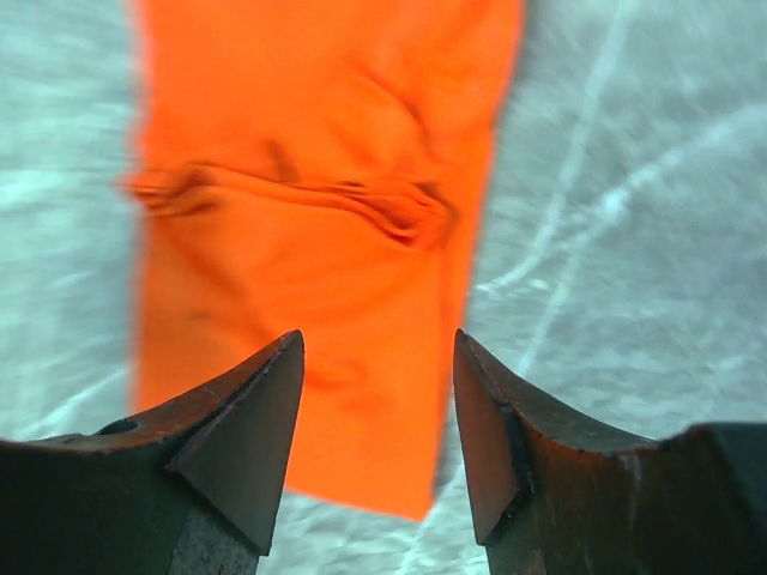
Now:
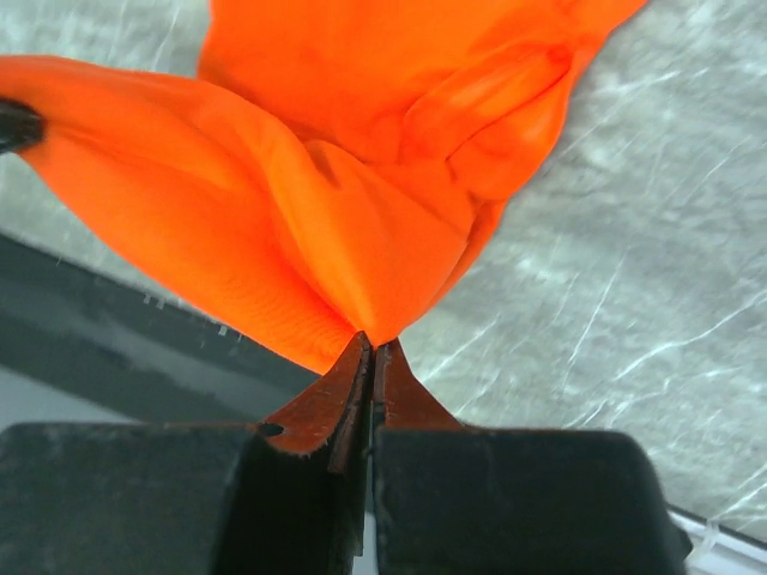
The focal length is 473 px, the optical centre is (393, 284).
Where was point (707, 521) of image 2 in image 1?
out of view
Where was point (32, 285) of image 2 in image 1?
out of view
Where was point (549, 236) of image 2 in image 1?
out of view
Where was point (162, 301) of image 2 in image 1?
out of view
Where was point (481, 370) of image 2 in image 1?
out of view
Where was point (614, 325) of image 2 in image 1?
out of view
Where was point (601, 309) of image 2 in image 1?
out of view
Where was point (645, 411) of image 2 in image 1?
out of view
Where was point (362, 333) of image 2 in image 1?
moved
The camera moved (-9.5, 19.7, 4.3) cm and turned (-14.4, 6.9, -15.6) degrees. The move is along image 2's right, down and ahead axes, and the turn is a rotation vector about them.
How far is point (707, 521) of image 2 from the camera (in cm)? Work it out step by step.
In image 1: out of view, so can't triangulate
Depth ≈ 36.0 cm
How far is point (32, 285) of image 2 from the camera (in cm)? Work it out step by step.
In image 1: out of view, so can't triangulate
Depth ≈ 36.7 cm
